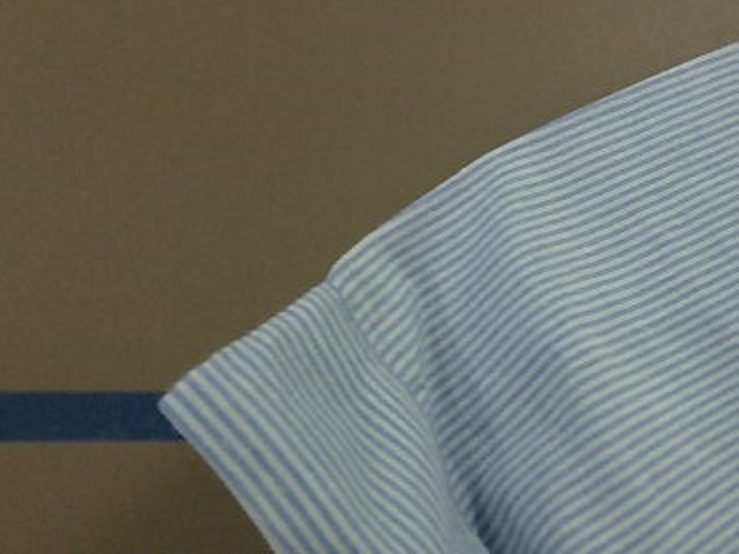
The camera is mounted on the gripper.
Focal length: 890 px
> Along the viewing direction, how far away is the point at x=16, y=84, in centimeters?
20.1 centimeters
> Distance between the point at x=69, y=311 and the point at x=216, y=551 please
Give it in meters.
0.056 meters
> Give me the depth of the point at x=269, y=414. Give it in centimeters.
15.3 centimeters
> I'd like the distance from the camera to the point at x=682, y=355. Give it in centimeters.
19.2 centimeters
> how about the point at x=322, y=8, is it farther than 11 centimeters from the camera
yes
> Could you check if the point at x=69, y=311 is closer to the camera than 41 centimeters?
yes
